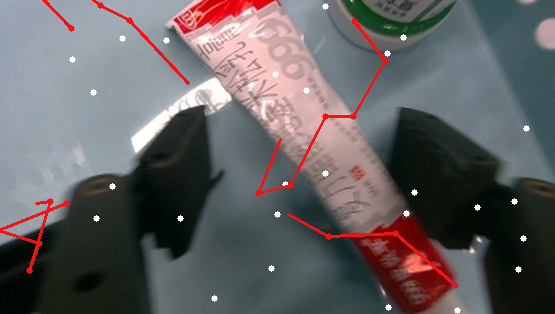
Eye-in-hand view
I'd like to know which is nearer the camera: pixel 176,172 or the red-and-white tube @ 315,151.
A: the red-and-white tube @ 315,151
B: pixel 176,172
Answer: B: pixel 176,172
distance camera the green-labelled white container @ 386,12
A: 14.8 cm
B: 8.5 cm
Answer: B: 8.5 cm
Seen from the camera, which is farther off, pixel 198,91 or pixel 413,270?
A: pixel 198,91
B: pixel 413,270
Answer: A: pixel 198,91
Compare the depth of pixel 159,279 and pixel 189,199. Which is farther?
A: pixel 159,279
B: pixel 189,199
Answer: A: pixel 159,279
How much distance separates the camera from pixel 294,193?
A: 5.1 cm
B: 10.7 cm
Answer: B: 10.7 cm
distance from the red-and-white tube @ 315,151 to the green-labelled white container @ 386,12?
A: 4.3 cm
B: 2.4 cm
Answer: A: 4.3 cm
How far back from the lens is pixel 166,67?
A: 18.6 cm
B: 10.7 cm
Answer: B: 10.7 cm
